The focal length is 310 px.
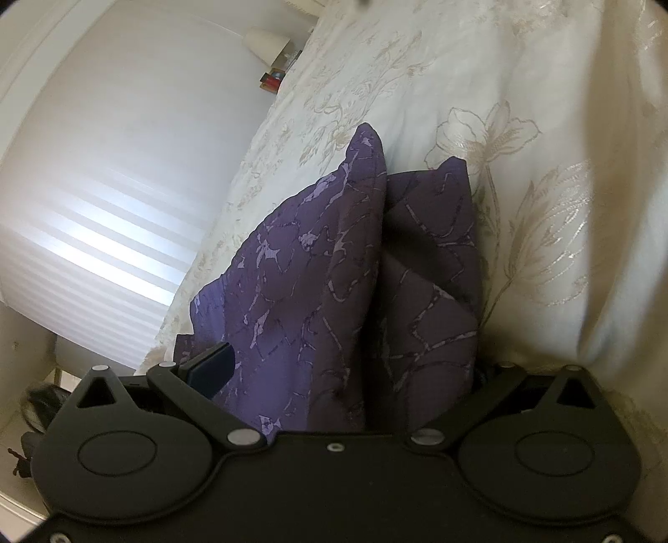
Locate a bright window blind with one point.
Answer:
(104, 200)

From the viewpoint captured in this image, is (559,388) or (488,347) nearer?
(559,388)

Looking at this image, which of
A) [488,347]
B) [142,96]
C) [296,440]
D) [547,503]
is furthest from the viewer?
[142,96]

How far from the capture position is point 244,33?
1.37 meters

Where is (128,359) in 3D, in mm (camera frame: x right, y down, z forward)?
(-1333, 514, 1587)

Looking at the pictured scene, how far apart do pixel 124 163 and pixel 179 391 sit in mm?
1700

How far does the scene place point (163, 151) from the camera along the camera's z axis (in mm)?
1338

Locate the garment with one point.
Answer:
(317, 267)

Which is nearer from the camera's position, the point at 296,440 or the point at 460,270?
the point at 296,440

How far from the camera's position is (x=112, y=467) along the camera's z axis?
0.04m

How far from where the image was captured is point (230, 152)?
4.955ft

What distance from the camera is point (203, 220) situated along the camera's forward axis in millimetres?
1496

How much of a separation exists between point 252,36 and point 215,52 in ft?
0.78

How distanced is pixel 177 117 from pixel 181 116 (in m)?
0.03

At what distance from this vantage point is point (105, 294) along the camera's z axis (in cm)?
136.9

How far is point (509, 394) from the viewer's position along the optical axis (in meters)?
0.07

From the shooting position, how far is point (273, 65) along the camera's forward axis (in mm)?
1411

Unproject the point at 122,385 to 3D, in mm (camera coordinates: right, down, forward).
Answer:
(-61, 30, 68)

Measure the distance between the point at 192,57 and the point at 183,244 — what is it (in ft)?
3.64
